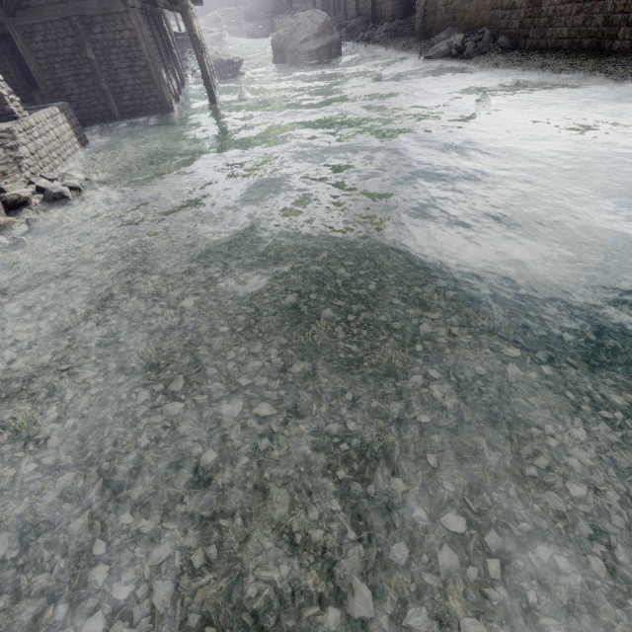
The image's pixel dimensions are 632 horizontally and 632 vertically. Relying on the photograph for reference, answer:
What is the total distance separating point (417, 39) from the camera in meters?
25.2

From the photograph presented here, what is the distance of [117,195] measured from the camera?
9531 millimetres

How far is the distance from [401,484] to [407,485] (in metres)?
0.07

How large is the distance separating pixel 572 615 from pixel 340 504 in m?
2.02

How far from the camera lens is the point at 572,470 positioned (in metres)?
3.34

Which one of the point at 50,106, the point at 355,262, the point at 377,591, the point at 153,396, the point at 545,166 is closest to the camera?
the point at 377,591

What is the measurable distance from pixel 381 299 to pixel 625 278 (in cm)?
413

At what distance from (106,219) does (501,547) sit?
10.2m

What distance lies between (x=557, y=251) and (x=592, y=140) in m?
6.84

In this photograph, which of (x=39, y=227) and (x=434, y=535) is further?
(x=39, y=227)

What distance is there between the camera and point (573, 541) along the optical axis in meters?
2.91

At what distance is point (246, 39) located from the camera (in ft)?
163

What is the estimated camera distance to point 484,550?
2.91 meters

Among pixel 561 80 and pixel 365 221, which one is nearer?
pixel 365 221

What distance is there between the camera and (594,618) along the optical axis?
2.54 m

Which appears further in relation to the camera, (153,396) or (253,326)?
(253,326)

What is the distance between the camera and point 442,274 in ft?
19.4

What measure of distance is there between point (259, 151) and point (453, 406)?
11.9 m

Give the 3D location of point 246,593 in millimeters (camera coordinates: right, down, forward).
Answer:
(-612, 2443, 2777)

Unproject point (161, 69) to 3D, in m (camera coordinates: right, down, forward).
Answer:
(-7.80, -12.43, 15.95)

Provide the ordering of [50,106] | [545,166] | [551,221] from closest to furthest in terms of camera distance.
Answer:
[551,221] < [545,166] < [50,106]

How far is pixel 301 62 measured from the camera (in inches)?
1152

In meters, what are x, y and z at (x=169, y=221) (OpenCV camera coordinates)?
(-3.81, -2.45, 8.20)
